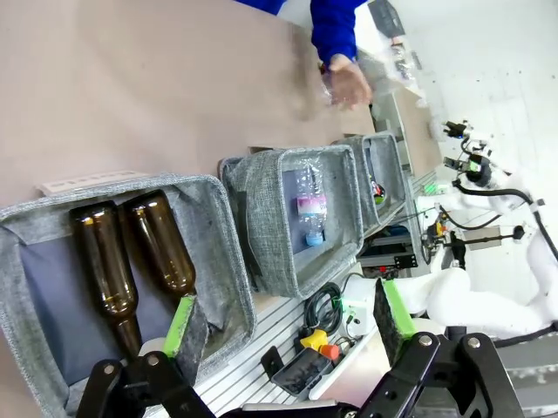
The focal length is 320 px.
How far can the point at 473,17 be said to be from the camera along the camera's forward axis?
245.1 cm

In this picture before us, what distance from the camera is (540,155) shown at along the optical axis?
2.357 meters

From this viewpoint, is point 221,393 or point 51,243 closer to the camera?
point 51,243

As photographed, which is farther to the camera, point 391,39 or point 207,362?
point 391,39

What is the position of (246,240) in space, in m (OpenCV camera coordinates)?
(-0.047, 0.039, 0.454)

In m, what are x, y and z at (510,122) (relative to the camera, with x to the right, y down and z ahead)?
(2.352, -0.930, 2.514)

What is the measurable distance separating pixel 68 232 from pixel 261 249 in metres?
0.256

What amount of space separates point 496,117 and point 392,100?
1831mm

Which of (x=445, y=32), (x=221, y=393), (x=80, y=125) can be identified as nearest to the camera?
(x=80, y=125)

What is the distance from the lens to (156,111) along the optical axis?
0.402 metres

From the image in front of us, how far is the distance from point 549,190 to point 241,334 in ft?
11.211

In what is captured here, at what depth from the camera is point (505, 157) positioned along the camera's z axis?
2.617m

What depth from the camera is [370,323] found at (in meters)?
0.934

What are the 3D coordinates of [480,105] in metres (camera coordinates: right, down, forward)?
(2.095, -1.122, 2.687)

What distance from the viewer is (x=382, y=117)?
5.812 ft

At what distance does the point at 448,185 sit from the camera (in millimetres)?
2286

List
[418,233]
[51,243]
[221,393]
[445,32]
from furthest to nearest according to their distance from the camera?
1. [445,32]
2. [418,233]
3. [221,393]
4. [51,243]

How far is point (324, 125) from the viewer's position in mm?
759

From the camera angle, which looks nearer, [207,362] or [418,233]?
[207,362]

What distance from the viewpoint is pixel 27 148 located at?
0.861 ft

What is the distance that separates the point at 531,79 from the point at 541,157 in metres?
0.800

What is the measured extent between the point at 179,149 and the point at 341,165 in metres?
0.352

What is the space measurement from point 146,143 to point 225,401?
54.0 cm
